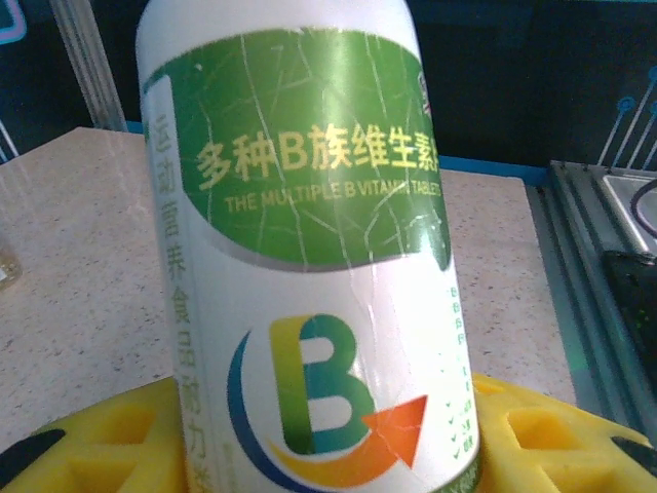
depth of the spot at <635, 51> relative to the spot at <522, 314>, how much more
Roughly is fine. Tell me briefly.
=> 5 inches behind.
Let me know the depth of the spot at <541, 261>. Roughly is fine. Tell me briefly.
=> Roughly 15 inches.
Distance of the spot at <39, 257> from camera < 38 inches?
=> yes
